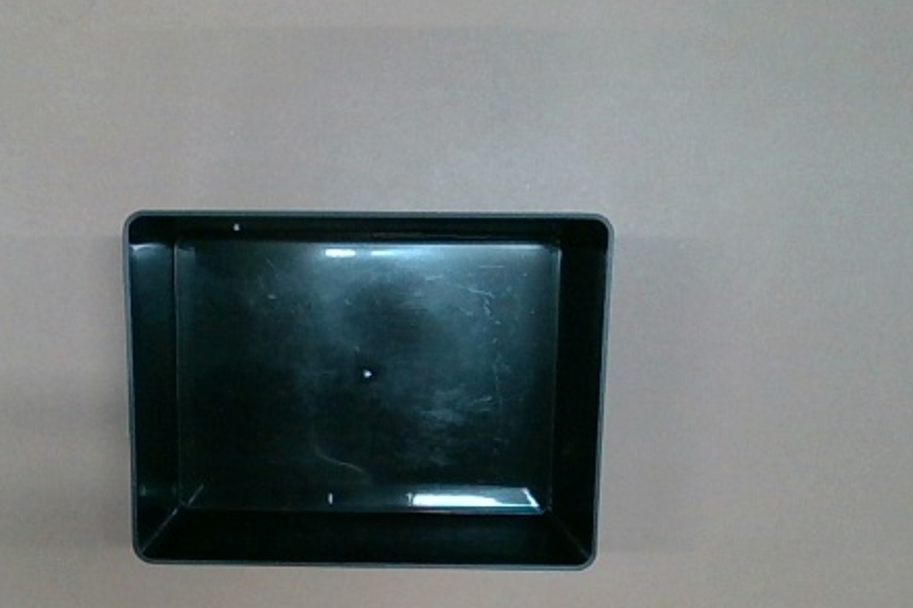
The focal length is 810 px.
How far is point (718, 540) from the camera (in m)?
0.647
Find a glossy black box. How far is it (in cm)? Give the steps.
Pixel: (370, 389)
Endpoints: (132, 386), (601, 391)
Size in the image = sqrt((601 - 132)^2 + (391 - 386)^2) = 469 px
Physical size ≈ 33.5 cm
Distance from the camera = focal length * physical size / size in the image = 810 * 33.5 / 469 = 57.9 cm
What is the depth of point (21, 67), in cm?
61.0
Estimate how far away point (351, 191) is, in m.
0.617
